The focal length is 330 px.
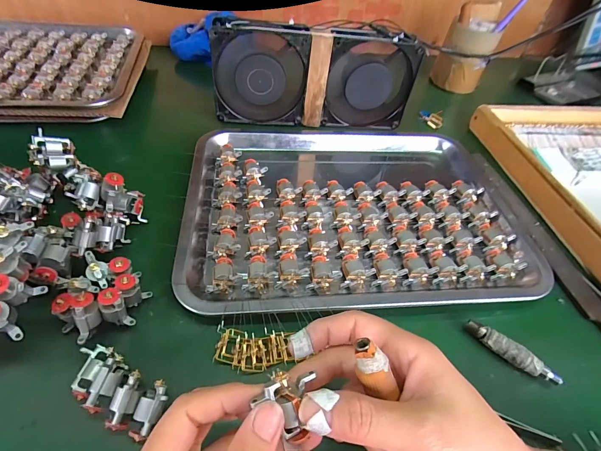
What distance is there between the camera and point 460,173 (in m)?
0.44

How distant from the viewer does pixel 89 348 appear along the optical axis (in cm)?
23.8

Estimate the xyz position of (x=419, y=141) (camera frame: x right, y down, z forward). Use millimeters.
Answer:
(168, -119, 472)

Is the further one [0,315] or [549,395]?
[549,395]

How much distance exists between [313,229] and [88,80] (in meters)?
0.37

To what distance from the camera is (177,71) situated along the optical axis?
613mm

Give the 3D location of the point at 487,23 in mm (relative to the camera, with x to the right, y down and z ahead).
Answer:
(309, -335, 553)

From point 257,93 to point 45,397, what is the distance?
0.38 metres

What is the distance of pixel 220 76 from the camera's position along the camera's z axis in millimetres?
424

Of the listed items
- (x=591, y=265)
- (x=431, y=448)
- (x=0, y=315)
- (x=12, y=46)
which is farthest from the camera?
(x=12, y=46)

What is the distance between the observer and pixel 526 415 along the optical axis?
0.25 meters

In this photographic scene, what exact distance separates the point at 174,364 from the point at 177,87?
536 mm

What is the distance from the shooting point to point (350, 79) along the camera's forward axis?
443mm

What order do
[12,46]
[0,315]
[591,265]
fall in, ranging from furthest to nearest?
[12,46] > [591,265] > [0,315]

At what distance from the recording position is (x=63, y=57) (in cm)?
47.5

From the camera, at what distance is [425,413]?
0.15 metres

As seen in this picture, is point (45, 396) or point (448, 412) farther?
point (45, 396)

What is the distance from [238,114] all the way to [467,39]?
407 mm

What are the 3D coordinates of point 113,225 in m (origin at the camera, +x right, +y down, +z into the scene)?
(-0.162, 0.000, 0.290)

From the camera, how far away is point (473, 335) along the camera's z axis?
28.2 cm

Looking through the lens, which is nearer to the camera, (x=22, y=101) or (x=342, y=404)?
(x=342, y=404)

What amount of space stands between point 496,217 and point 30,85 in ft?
1.93

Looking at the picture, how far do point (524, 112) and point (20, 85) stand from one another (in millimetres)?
674
